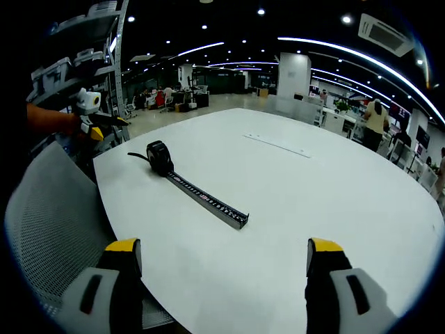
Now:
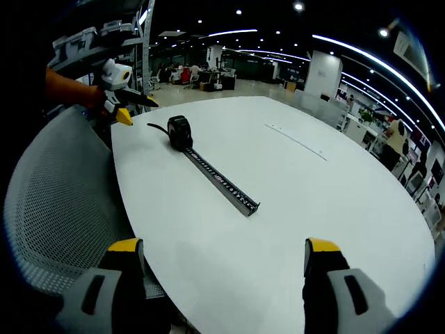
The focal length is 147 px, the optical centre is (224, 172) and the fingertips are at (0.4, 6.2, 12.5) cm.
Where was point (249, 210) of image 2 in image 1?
[240, 223]
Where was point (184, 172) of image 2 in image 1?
[169, 196]
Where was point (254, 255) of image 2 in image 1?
[253, 265]
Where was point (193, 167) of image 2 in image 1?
[177, 190]
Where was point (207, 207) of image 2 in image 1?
[197, 227]
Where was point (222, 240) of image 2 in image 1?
[218, 256]
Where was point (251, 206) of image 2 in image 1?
[240, 218]
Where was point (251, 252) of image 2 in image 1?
[249, 263]
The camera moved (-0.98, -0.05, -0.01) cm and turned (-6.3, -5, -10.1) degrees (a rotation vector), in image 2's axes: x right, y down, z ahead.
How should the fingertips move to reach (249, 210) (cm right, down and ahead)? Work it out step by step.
Match in image 1: (240, 223)
Lens distortion: small
Corrected for the turn = (240, 223) rotated by (6.3, 5, 10.1) degrees = (245, 209)
Parallax in x = 245 - 249 = -4 px, too small to triangulate
Estimated depth ≈ 25.1 cm
Right of the camera ≈ 4.5 cm
Down from the camera ≈ 6.8 cm
Offset = (right, down, depth) - fingertips = (4.5, 6.8, 25.1) - (0.4, 6.2, 12.5) = (4.1, 0.6, 12.6) cm
Would the fingertips close on that exact spot? no
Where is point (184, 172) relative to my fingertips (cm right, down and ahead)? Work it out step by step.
Match in image 1: (169, 196)
Lens distortion: small
Corrected for the turn = (169, 196) rotated by (6.3, 5, 10.1) degrees = (182, 171)
Parallax in x = 182 - 184 = -2 px, too small to triangulate
Estimated depth ≈ 32.9 cm
Right of the camera ≈ -9.2 cm
Down from the camera ≈ 0.2 cm
Offset = (right, down, depth) - fingertips = (-9.2, 0.2, 32.9) - (0.4, 6.2, 12.5) = (-9.6, -6.0, 20.4) cm
Would the fingertips close on that exact spot? no
